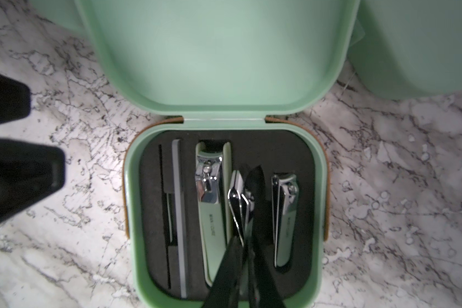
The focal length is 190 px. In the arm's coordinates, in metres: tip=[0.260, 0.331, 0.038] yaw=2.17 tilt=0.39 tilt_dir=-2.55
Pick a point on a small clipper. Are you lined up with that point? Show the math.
Small clipper: pixel (283, 212)
Where the gripper would land: (245, 250)
Offset right in the image ≈ 0.020 m
Offset up in the image ≈ 0.017 m
Image right, in the arm's axes = (cos(yaw), sin(yaw)) = (cos(2.17), sin(2.17)) = (-0.564, 0.826)
Image up, in the arm's axes = (-sin(yaw), cos(yaw)) = (-0.826, -0.564)
Move = offset right × image right + offset up × image up = 0.020 × (-0.564, 0.826) + 0.017 × (-0.826, -0.564) = (-0.025, 0.007) m
New position = tip + move = (0.260, 0.331) + (-0.025, 0.007) = (0.235, 0.338) m
Distance to move = √((-0.025)² + 0.007²) = 0.026 m
Lined up (within 0.02 m)? 0.026 ≥ 0.02, so no
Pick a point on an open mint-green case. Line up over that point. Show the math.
Open mint-green case: pixel (320, 212)
Where the gripper would land: (245, 250)
Offset right in the image ≈ 0.040 m
Offset up in the image ≈ 0.016 m
Image right, in the arm's axes = (cos(yaw), sin(yaw)) = (cos(2.17), sin(2.17)) = (-0.564, 0.826)
Image up, in the arm's axes = (-sin(yaw), cos(yaw)) = (-0.826, -0.564)
Move = offset right × image right + offset up × image up = 0.040 × (-0.564, 0.826) + 0.016 × (-0.826, -0.564) = (-0.036, 0.024) m
New position = tip + move = (0.260, 0.331) + (-0.036, 0.024) = (0.224, 0.355) m
Distance to move = √((-0.036)² + 0.024²) = 0.043 m
Lined up to begin with (within 0.02 m)? 0.043 ≥ 0.02, so no
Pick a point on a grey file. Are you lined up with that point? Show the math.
Grey file: pixel (179, 212)
Where the gripper would land: (245, 250)
Offset right in the image ≈ -0.038 m
Offset up in the image ≈ 0.013 m
Image right, in the arm's axes = (cos(yaw), sin(yaw)) = (cos(2.17), sin(2.17)) = (-0.564, 0.826)
Image up, in the arm's axes = (-sin(yaw), cos(yaw)) = (-0.826, -0.564)
Move = offset right × image right + offset up × image up = -0.038 × (-0.564, 0.826) + 0.013 × (-0.826, -0.564) = (0.011, -0.039) m
New position = tip + move = (0.260, 0.331) + (0.011, -0.039) = (0.271, 0.292) m
Distance to move = √(0.011² + (-0.039)²) = 0.041 m
Lined up (within 0.02 m)? 0.041 ≥ 0.02, so no
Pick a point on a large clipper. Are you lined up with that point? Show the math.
Large clipper: pixel (211, 207)
Where the gripper would land: (245, 250)
Offset right in the image ≈ -0.019 m
Offset up in the image ≈ 0.018 m
Image right, in the arm's axes = (cos(yaw), sin(yaw)) = (cos(2.17), sin(2.17)) = (-0.564, 0.826)
Image up, in the arm's axes = (-sin(yaw), cos(yaw)) = (-0.826, -0.564)
Move = offset right × image right + offset up × image up = -0.019 × (-0.564, 0.826) + 0.018 × (-0.826, -0.564) = (-0.004, -0.026) m
New position = tip + move = (0.260, 0.331) + (-0.004, -0.026) = (0.256, 0.305) m
Distance to move = √((-0.004)² + (-0.026)²) = 0.026 m
Lined up (within 0.02 m)? 0.026 ≥ 0.02, so no
